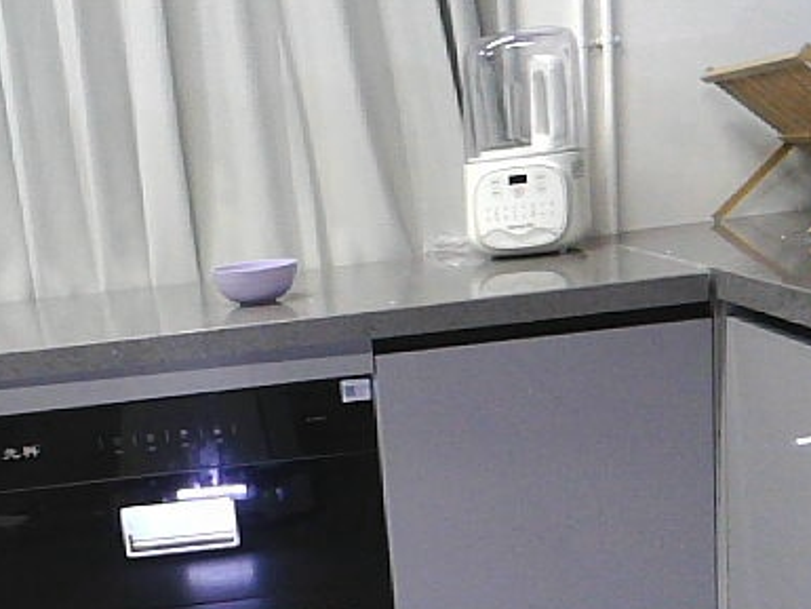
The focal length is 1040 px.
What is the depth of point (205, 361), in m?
1.410
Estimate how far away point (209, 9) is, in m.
1.927
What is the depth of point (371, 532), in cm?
147.5
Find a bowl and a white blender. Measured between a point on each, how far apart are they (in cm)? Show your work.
Bowl: at (253, 283), depth ≈ 161.2 cm
White blender: at (529, 201), depth ≈ 173.3 cm
Difference across the image ≈ 47.7 cm
Depth difference = 173.3 − 161.2 = 12.1 cm
Straight-line distance = √(difference across the image² + depth difference²) = √(47.7² + 12.1²) = 49.2 cm
